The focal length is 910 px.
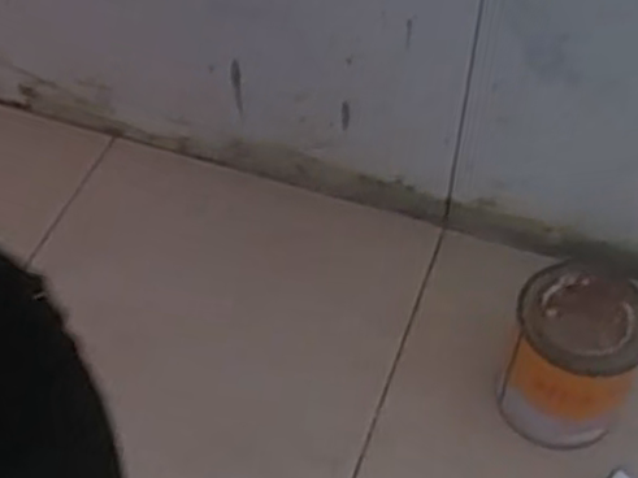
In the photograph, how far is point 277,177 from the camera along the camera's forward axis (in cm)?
72.0

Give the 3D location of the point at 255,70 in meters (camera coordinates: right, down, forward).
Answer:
(-0.045, -0.118, 0.635)

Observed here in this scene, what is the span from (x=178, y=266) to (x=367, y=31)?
0.790ft

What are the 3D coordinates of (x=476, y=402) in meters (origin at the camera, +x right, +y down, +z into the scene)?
(0.105, 0.109, 0.612)

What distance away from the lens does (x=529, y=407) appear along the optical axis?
0.56m

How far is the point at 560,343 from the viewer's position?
536mm

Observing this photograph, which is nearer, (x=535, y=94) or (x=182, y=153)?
(x=535, y=94)

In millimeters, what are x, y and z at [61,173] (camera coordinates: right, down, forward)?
(-230, -59, 808)

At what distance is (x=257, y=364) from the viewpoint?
637 millimetres

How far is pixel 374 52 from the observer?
0.58 m

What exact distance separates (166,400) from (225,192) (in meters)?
0.19

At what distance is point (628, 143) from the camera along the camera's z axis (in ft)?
1.86

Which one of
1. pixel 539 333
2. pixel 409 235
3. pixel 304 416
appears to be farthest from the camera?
pixel 409 235

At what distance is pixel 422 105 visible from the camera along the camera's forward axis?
0.61 metres

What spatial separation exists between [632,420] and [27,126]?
1.764ft

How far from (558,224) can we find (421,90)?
0.470ft

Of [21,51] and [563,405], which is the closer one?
[563,405]

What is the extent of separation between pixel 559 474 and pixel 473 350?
3.94 inches

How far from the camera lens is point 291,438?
1.982 ft

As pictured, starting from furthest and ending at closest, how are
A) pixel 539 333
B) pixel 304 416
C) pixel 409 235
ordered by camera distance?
pixel 409 235 > pixel 304 416 > pixel 539 333

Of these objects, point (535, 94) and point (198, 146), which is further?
point (198, 146)

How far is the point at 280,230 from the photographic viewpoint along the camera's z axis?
702 mm

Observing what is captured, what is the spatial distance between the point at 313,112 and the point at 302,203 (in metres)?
0.10
